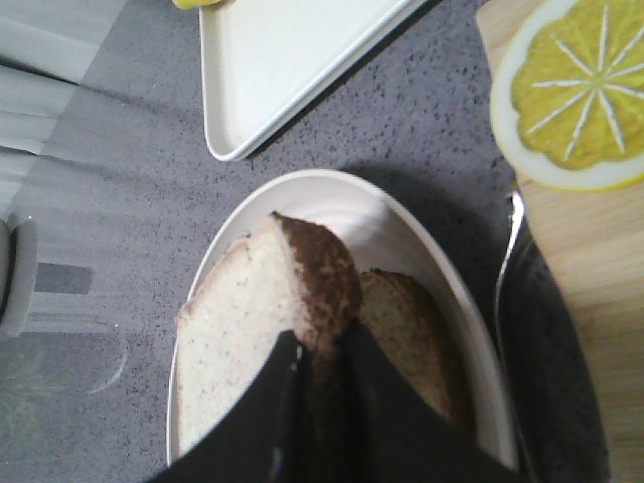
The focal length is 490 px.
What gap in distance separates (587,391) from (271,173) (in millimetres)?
186

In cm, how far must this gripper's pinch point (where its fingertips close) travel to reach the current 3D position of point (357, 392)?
3.1

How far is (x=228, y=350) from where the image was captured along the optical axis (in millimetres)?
167

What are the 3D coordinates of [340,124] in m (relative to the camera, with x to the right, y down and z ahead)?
(0.010, -0.049, 0.232)

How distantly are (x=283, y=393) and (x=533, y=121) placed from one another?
100mm

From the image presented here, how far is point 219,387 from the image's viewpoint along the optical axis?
6.77 inches

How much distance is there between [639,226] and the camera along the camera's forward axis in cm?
11.5

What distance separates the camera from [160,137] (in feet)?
1.350

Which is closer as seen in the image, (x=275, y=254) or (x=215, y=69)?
(x=275, y=254)

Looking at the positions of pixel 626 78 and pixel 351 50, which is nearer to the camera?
pixel 626 78

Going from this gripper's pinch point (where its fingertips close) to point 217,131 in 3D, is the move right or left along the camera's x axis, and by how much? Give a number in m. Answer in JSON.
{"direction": "left", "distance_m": 0.066}

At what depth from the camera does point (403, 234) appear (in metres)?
0.163

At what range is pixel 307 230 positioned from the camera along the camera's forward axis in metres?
0.118

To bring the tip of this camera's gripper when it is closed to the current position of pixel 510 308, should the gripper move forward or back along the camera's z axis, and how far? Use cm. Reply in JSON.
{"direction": "forward", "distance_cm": 3.2}

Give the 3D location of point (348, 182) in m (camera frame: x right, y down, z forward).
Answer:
(0.010, -0.017, 0.174)

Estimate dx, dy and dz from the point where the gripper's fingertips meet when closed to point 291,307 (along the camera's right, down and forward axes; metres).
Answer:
(-0.009, -0.015, -0.008)

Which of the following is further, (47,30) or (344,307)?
(47,30)

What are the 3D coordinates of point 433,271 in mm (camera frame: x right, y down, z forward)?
(35, 13, 151)

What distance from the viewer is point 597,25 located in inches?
5.01

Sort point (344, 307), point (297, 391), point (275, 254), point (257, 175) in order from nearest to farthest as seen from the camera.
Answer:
point (297, 391) < point (344, 307) < point (275, 254) < point (257, 175)

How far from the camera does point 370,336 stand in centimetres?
10.5

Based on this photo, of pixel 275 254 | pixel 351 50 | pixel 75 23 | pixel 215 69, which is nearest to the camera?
pixel 275 254

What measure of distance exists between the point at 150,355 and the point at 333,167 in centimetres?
20.7

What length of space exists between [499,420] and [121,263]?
378 mm

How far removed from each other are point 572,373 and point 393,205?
0.220 feet

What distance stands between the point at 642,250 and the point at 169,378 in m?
0.282

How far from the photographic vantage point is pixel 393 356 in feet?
0.509
